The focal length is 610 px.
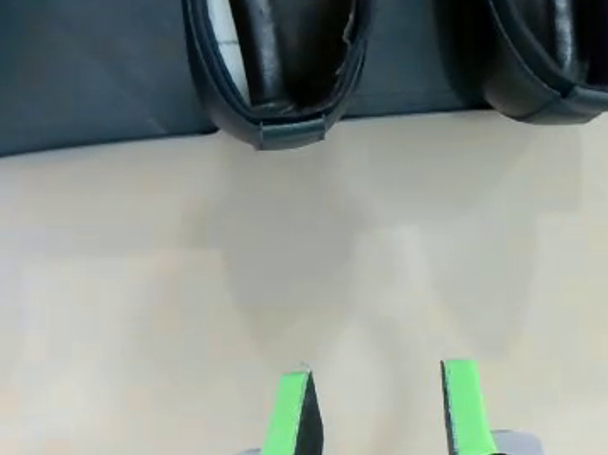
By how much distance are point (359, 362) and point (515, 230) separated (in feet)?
0.43

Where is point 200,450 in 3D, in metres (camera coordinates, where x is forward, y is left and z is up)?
(0.383, 0.070, -0.146)

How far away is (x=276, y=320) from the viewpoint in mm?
378

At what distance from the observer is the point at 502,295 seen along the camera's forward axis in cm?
38.2

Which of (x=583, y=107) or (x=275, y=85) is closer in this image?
(x=583, y=107)

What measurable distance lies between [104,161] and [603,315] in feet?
1.13

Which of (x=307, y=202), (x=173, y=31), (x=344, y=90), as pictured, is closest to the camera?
(x=344, y=90)

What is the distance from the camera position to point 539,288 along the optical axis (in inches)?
15.05

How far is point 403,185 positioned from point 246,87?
5.84 inches

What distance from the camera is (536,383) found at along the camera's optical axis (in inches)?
15.27

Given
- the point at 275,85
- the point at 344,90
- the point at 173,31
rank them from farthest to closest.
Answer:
the point at 173,31 > the point at 275,85 > the point at 344,90

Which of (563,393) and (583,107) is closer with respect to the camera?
(583,107)

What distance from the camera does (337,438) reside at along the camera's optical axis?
386mm

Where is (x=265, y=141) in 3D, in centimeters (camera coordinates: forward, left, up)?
(23.2, 1.5, 3.3)

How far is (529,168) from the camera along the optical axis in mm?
375

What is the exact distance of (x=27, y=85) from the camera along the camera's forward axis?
295 mm

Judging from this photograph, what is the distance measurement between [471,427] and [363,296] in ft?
0.86

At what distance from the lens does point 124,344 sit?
37.6cm

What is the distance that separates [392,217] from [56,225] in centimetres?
21.0

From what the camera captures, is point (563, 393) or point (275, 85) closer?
point (275, 85)

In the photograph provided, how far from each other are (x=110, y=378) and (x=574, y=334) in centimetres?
31.0

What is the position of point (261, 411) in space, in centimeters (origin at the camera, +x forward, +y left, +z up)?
(38.2, 2.9, -11.8)

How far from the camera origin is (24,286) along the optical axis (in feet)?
1.22
